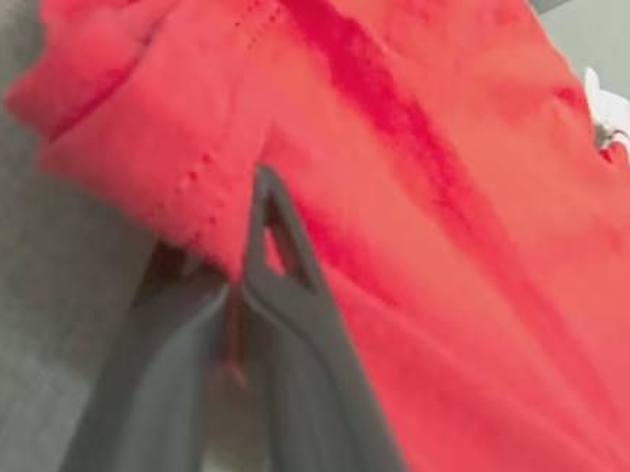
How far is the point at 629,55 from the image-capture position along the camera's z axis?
78.6cm

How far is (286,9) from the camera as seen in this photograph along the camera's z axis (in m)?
0.157

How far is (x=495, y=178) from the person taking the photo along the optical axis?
0.216m

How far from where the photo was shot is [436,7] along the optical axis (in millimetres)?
212

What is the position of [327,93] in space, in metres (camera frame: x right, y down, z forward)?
(0.003, -0.033, 0.161)

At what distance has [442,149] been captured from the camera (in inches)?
7.23

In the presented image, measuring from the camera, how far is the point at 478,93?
22.8cm

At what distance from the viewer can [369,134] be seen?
0.170 meters

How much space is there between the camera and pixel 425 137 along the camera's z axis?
0.180m

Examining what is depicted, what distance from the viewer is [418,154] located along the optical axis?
18.0 cm
